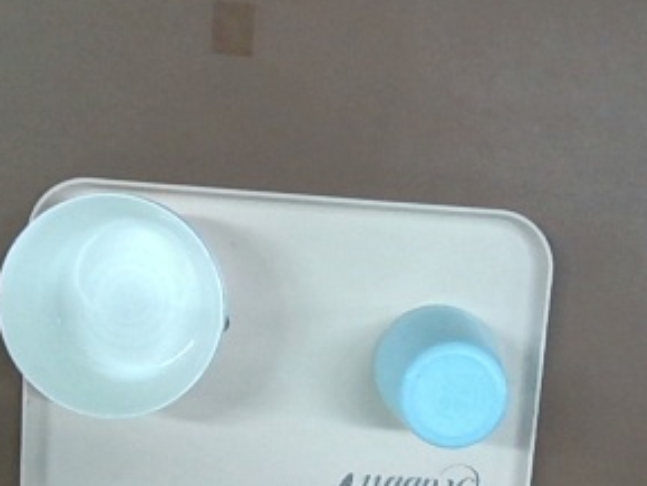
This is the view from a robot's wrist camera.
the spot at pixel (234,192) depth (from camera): 514 mm
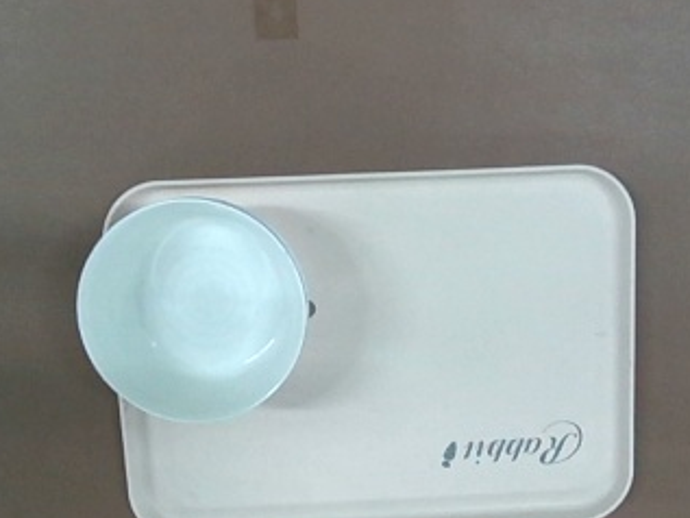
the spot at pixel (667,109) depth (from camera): 476 mm
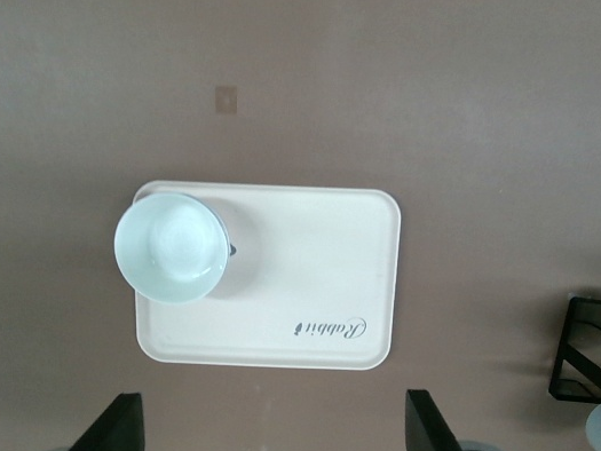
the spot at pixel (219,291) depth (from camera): 532 mm
